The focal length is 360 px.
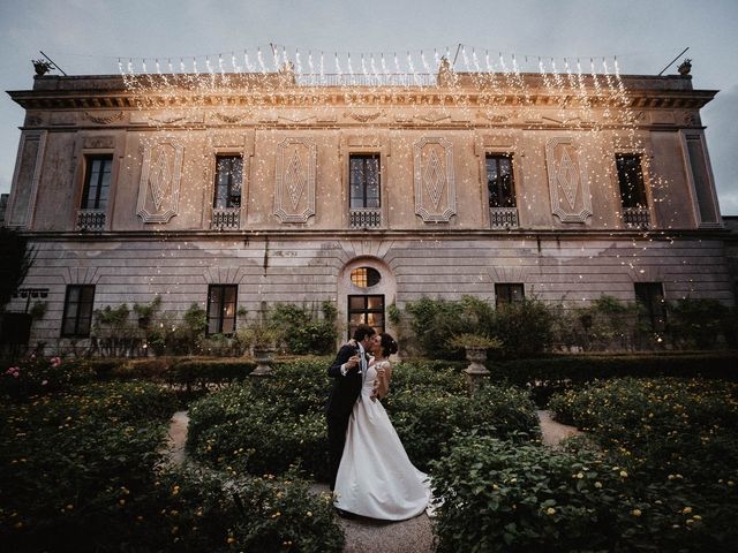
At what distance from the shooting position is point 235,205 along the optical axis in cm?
1434

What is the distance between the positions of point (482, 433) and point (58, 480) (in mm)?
4537

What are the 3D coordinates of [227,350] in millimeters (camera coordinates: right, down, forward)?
(-4928, 2595, 12641)

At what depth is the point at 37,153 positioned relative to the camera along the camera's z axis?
14.4 m

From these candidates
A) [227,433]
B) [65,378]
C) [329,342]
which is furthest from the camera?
[329,342]

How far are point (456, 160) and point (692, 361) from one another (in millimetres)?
9729

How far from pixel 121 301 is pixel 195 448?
10.5 meters

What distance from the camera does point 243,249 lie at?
1363cm

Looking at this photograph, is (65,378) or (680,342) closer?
(65,378)

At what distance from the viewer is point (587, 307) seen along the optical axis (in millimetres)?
13258

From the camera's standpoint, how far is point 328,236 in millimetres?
13648

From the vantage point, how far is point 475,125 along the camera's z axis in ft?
47.5

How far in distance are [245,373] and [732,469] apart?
8.40m

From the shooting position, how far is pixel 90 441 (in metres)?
3.16

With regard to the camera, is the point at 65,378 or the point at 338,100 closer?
the point at 65,378

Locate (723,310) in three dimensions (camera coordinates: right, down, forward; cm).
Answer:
(1266, 121, 1294)

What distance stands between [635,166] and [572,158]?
279cm

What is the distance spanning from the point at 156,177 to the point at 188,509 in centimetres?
1439

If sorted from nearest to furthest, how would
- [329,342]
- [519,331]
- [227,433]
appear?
[227,433]
[519,331]
[329,342]

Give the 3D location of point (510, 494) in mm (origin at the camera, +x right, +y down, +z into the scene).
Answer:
(946, 1463, 2426)

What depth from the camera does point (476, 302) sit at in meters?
12.7

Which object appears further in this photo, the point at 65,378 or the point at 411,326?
the point at 411,326

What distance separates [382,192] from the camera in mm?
14133
